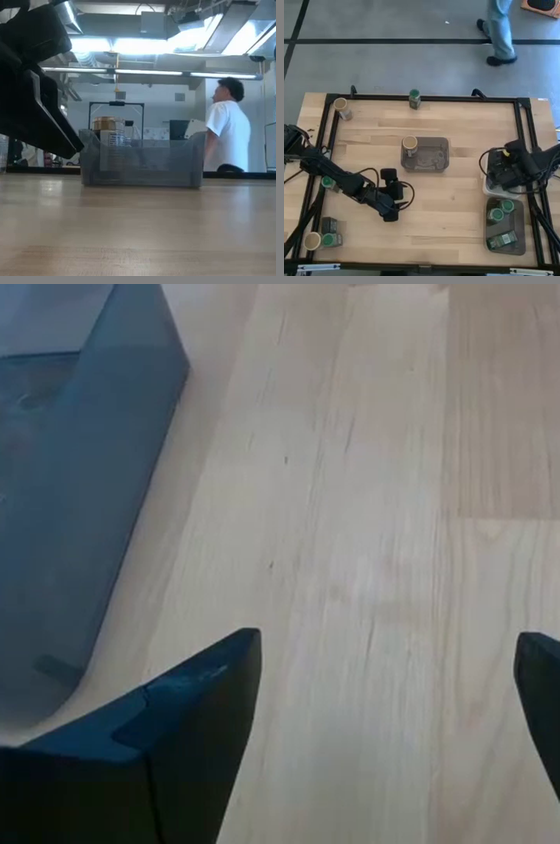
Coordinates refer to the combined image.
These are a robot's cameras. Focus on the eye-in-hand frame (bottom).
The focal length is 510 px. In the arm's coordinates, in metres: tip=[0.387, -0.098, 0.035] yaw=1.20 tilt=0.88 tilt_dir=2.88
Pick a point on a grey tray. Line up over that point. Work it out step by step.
Grey tray: at (2, 549)
Spot straight below the gripper: (388, 708)
Error right in the image ≈ -0.095 m
Error up in the image ≈ 0.031 m
Image right, in the arm's axes = (cos(yaw), sin(yaw)) = (cos(1.20), sin(1.20)) = (0.362, 0.932)
Image up, in the arm's axes = (-sin(yaw), cos(yaw)) = (-0.932, 0.362)
Move = error right · image right + error up · image up = -0.095 · (0.362, 0.932) + 0.031 · (-0.932, 0.362) = (-0.063, -0.077) m
Goal = tip + move = (0.387, -0.098) + (-0.063, -0.077) = (0.324, -0.175) m
Length of the move = √((-0.063)² + (-0.077)²) = 0.099 m
Lined up before the move (within 0.02 m)? 0.099 ≥ 0.02, so no
